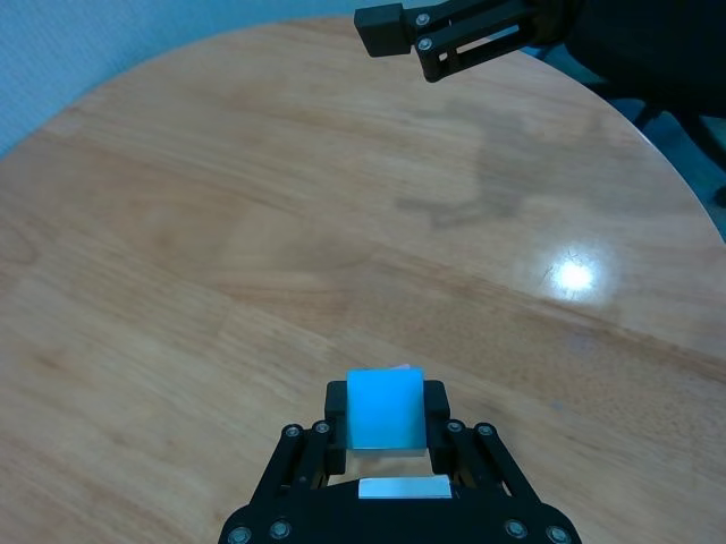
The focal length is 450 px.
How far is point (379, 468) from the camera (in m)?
0.249
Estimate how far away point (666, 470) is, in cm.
23.0
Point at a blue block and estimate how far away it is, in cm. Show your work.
Location: (387, 419)
Edge pixels: (385, 369), (387, 448)
Apparent size = sqrt((387 - 385)^2 + (448 - 369)^2) = 79 px
Actual size: about 2.9 cm
Distance from the camera = focal length * actual size / apparent size = 450 * 2.9 / 79 = 16.5 cm
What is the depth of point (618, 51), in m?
0.855
